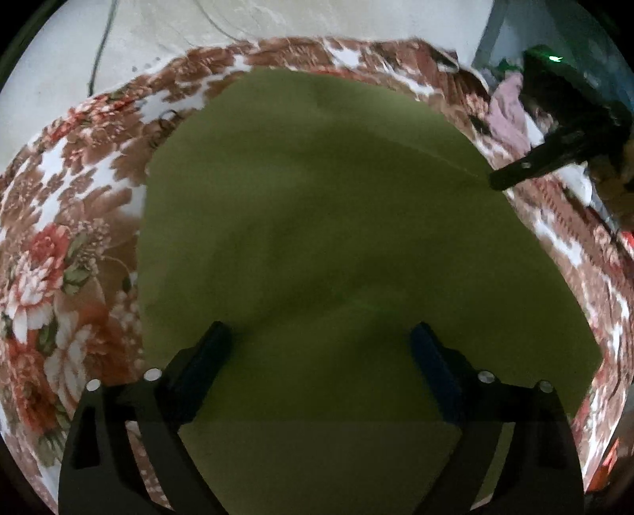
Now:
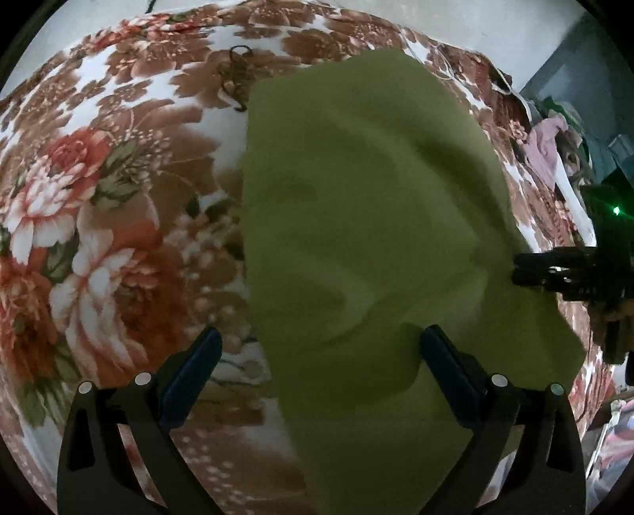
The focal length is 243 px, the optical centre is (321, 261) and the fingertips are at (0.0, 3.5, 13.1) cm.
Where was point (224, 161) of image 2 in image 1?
[142, 237]
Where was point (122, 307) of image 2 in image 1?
[89, 371]
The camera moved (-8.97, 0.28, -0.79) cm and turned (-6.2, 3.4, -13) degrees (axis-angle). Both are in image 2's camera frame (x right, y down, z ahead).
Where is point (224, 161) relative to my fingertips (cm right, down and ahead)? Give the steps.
In image 1: (142, 237)
Lens distortion: too large to triangulate
Depth ≈ 19.1 cm
Right of the camera ≈ -8.6 cm
Down from the camera ≈ -8.9 cm
Offset = (right, down, depth) - fingertips = (-8.6, -8.9, 19.1) - (0.0, 3.5, 13.1) = (-8.6, -12.4, 6.0) cm
If I closed now, would that point be between the fingertips? no
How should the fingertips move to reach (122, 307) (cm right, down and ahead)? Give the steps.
In image 1: (89, 371)
Lens distortion: too large to triangulate
Depth ≈ 12.7 cm
Right of the camera ≈ -14.1 cm
Down from the camera ≈ 3.2 cm
Offset = (right, down, depth) - fingertips = (-14.1, 3.2, 12.7) - (0.0, 3.5, 13.1) = (-14.1, -0.3, -0.4) cm
If I closed now, would that point be between the fingertips? no
